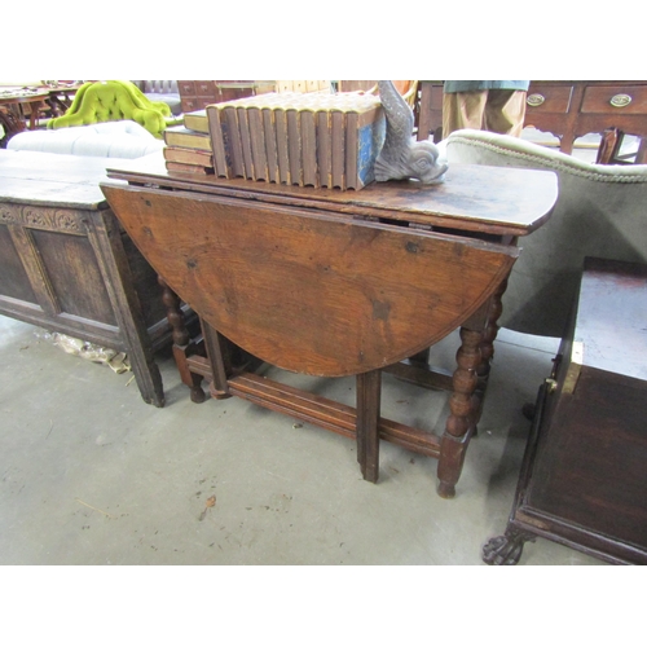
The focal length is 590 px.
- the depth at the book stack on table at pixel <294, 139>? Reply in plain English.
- The depth of the book stack on table at pixel <294, 139> is 1.376 meters.
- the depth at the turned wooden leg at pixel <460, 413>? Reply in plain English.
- The depth of the turned wooden leg at pixel <460, 413> is 1.520 meters.
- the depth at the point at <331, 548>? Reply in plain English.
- The depth of the point at <331, 548> is 1.561 meters.
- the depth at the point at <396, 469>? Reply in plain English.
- The depth of the point at <396, 469> is 1.789 meters.
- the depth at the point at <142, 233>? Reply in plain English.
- The depth of the point at <142, 233> is 1.628 meters.
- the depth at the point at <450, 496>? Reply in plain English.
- The depth of the point at <450, 496> is 1.678 meters.
